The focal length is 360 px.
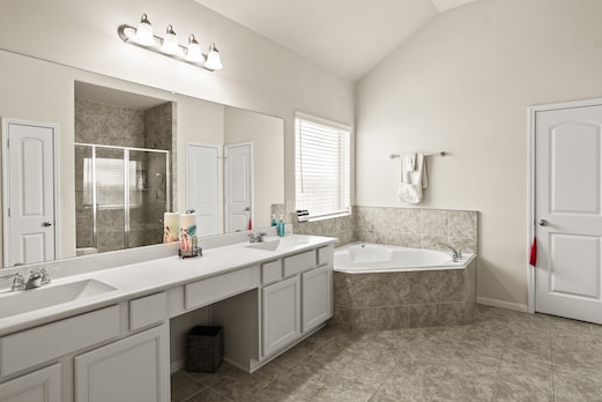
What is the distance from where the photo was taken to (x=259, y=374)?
2.42m

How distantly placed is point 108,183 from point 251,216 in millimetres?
1204

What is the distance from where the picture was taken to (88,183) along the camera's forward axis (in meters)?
1.95

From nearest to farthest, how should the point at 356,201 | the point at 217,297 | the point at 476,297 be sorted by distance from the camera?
1. the point at 217,297
2. the point at 476,297
3. the point at 356,201

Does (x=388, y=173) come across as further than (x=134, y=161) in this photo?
Yes

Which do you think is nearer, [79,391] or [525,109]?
[79,391]

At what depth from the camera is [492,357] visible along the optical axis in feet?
8.75

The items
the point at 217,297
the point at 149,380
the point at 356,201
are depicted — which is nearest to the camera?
the point at 149,380

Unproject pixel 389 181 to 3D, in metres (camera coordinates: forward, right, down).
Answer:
(4.29, 1.06, -0.23)

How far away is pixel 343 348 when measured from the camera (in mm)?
2815

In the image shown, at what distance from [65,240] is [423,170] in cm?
339

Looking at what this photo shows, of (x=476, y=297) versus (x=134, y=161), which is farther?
(x=476, y=297)

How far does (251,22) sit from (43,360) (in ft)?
8.54

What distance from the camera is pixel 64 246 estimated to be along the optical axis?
6.08 feet

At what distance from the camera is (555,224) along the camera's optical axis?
3388 mm

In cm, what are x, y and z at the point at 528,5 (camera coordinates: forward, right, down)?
(339, 218, -188)

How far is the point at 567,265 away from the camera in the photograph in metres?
3.35

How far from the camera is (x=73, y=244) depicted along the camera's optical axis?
1.89m

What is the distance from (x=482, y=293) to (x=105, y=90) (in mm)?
3842

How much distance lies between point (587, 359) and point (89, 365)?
10.4 ft

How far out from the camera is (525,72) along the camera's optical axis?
3435mm

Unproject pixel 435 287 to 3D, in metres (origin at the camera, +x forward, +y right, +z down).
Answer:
(3.24, 1.19, 0.76)

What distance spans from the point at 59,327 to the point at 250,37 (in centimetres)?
247
